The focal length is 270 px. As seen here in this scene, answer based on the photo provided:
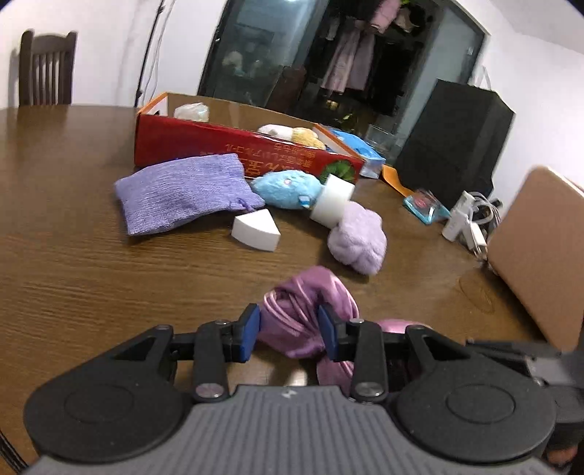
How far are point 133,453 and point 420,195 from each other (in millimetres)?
577

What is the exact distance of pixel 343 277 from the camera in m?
0.26

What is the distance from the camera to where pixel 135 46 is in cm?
118.4

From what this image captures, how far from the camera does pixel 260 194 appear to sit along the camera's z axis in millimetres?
294

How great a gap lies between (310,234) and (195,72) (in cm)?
171.5

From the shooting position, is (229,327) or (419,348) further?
(229,327)

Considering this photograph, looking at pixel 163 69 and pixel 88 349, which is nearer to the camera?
pixel 88 349

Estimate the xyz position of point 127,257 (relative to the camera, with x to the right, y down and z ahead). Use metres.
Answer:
(-0.126, 0.010, 0.184)

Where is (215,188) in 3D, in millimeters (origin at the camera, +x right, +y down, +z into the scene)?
(-71, -53, 245)

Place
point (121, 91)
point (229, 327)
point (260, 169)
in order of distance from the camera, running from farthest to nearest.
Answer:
point (121, 91) > point (260, 169) > point (229, 327)

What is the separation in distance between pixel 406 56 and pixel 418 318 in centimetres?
350.2

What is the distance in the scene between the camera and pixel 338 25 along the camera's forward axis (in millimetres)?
2231

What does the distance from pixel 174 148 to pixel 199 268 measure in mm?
175

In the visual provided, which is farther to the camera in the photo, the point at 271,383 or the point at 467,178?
the point at 467,178

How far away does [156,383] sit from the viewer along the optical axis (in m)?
0.06

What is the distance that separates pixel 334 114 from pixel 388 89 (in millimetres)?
831

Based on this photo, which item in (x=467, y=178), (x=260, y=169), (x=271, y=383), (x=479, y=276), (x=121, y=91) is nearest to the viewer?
(x=271, y=383)

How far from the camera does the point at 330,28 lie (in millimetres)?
2260

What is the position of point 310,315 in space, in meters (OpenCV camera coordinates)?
(0.011, 0.041, 0.153)

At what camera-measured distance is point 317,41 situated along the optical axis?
8.196 ft

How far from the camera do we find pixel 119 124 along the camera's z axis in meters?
0.41

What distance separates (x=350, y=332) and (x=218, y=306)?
0.10 m

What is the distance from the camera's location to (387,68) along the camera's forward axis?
8.630ft
